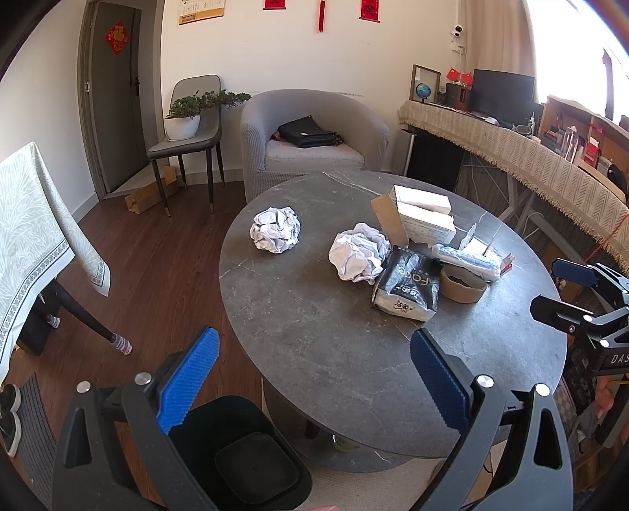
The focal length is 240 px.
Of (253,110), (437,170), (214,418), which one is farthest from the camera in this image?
(437,170)

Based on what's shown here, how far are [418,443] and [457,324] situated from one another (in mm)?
115

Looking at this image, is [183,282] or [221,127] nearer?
[183,282]

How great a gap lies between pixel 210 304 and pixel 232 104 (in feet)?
3.696

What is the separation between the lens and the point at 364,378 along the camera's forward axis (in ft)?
0.495

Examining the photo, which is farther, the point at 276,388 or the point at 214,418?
the point at 214,418

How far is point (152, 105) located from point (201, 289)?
2413 mm

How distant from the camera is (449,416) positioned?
0.200 feet

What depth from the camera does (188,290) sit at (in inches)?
33.97

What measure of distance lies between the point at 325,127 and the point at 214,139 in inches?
26.10

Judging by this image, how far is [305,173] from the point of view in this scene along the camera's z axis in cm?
106.9

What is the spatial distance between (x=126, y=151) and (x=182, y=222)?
1.558 meters

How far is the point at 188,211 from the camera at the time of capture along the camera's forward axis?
132.3 centimetres

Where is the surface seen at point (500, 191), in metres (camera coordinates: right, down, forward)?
(1.185, -0.435, 1.135)

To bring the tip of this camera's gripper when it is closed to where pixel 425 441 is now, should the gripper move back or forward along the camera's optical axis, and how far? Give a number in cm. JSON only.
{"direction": "back", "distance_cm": 1.9}

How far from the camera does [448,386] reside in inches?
2.59

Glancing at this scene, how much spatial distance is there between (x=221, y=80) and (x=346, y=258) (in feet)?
5.393

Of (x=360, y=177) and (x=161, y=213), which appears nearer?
(x=360, y=177)

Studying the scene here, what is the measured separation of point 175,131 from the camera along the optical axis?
105.5cm

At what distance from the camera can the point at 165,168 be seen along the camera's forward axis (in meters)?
1.448

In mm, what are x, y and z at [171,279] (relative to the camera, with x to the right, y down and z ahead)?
(-592, 81, 894)

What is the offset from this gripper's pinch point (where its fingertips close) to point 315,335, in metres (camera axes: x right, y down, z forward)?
(0.003, 0.022, 0.047)

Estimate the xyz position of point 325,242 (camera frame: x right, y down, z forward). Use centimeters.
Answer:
(1.5, -2.0, 26.8)

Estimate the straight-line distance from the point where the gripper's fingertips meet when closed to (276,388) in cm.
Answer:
5.6

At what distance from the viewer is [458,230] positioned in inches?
12.35

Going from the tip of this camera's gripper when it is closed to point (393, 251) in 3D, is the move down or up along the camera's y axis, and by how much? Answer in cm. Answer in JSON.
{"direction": "up", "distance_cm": 4.3}

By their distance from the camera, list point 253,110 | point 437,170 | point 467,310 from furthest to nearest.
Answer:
1. point 437,170
2. point 253,110
3. point 467,310
